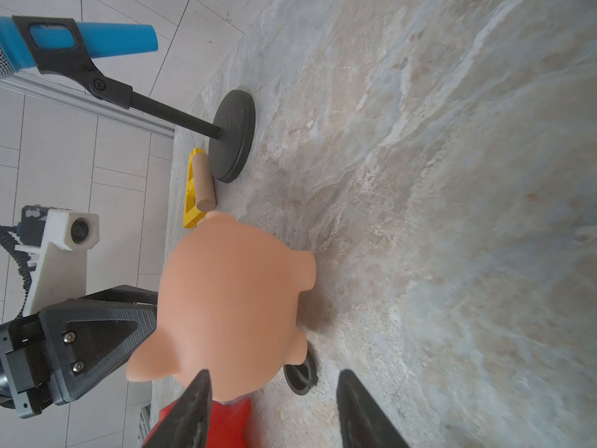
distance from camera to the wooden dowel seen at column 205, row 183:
38 cm
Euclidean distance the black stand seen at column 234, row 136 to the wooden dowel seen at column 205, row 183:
10 cm
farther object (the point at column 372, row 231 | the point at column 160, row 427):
the point at column 372, row 231
